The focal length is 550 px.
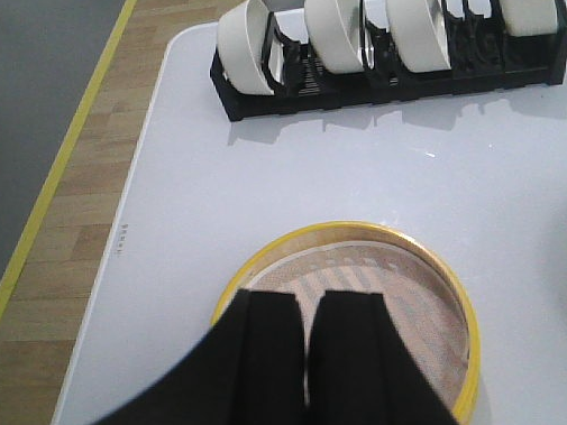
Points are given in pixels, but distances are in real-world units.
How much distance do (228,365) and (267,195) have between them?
21.46 inches

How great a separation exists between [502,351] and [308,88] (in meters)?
0.388

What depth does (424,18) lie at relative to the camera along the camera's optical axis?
571mm

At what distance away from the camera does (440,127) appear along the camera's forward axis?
624 millimetres

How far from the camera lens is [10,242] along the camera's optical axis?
1.957 m

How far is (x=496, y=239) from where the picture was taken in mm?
525

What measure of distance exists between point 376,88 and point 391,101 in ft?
0.089

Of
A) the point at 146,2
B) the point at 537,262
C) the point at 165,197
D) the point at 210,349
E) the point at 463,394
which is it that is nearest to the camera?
the point at 210,349

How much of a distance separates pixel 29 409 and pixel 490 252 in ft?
4.759

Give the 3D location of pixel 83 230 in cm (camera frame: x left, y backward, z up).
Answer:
(67.0, -189.2, -6.0)

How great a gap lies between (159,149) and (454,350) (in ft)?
1.461

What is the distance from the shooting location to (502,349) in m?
0.464

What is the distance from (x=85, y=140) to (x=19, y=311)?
71.0 centimetres

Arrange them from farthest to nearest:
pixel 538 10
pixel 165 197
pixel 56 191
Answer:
pixel 56 191
pixel 165 197
pixel 538 10

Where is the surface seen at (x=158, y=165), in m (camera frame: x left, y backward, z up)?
(0.155, -0.696, 0.059)

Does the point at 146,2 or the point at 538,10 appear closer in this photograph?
the point at 538,10

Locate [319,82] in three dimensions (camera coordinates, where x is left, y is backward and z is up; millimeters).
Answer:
(-45, -680, 162)

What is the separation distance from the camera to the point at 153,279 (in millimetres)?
596

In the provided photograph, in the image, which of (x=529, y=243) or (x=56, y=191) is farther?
(x=56, y=191)

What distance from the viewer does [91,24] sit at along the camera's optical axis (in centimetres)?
242.7

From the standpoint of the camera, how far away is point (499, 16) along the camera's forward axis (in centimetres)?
64.2

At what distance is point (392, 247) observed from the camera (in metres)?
0.496

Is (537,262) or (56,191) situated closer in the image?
(537,262)
